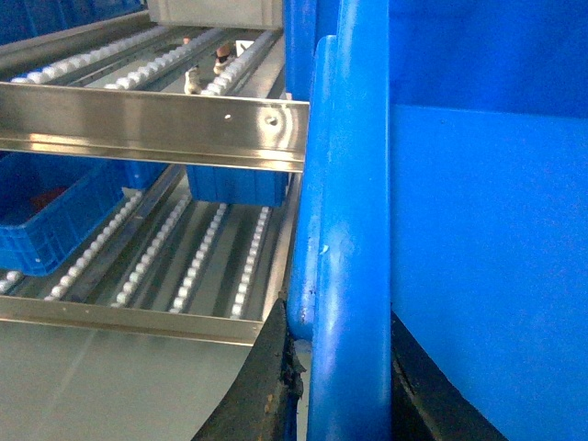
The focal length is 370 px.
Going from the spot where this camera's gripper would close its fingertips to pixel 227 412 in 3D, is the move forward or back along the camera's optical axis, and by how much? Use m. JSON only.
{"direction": "back", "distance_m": 0.034}

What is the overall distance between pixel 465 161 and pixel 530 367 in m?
0.145

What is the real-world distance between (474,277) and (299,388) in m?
0.205

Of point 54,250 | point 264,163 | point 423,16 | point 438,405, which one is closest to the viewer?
point 438,405

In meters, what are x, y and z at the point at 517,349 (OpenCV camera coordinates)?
(0.132, 0.074, 0.226)

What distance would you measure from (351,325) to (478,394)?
0.191m

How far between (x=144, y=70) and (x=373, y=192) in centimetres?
71.1

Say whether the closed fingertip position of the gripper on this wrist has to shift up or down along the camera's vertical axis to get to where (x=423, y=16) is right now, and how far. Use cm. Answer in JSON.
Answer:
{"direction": "up", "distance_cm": 15.7}

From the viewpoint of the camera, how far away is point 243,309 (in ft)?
3.281

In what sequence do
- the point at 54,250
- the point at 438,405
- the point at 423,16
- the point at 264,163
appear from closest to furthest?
the point at 438,405
the point at 423,16
the point at 264,163
the point at 54,250

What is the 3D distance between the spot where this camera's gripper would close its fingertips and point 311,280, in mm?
19

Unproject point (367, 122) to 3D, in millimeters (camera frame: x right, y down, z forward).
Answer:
(17, -28, 95)

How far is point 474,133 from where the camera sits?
0.280 m

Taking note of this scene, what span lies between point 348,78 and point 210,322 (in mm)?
736

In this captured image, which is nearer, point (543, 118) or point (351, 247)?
point (351, 247)

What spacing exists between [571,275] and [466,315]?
0.077 metres

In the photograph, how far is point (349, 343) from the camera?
0.231ft

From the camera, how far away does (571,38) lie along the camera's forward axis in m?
0.248

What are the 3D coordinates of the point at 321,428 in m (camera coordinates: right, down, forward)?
(0.003, 0.035, 0.065)

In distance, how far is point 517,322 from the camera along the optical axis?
0.764ft

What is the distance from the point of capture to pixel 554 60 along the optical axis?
0.258m

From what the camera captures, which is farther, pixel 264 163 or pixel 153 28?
pixel 153 28

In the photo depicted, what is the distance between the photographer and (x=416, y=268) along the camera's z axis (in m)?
0.245

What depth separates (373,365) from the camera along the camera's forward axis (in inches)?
2.68

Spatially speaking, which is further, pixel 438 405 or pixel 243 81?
pixel 243 81

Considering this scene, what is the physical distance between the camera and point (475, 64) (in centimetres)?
26.1

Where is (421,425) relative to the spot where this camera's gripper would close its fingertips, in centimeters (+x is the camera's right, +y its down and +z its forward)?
(1.3, 1.3, -3.3)
